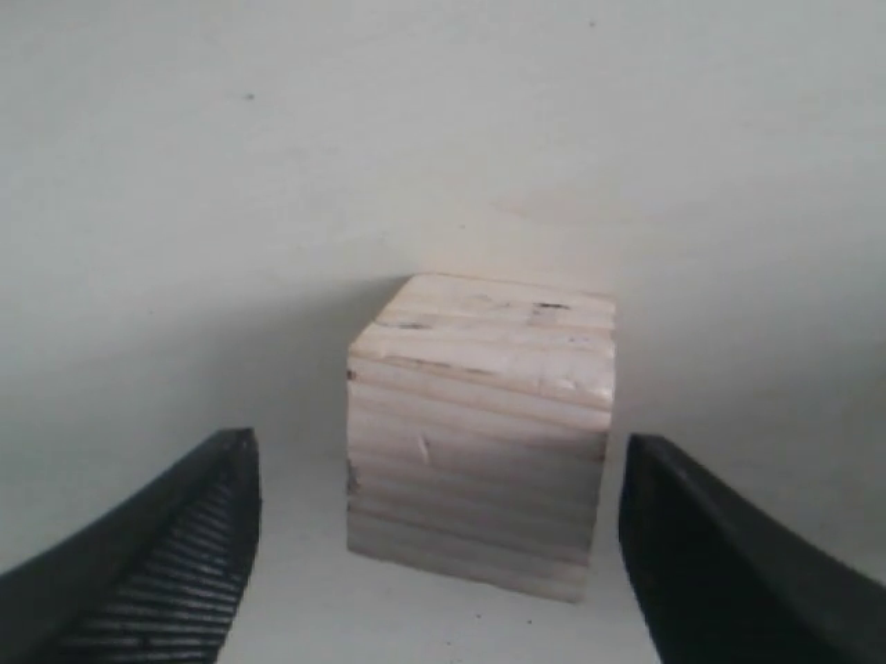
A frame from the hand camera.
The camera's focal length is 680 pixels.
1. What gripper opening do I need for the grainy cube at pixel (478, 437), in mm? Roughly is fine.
Just about 50 mm.
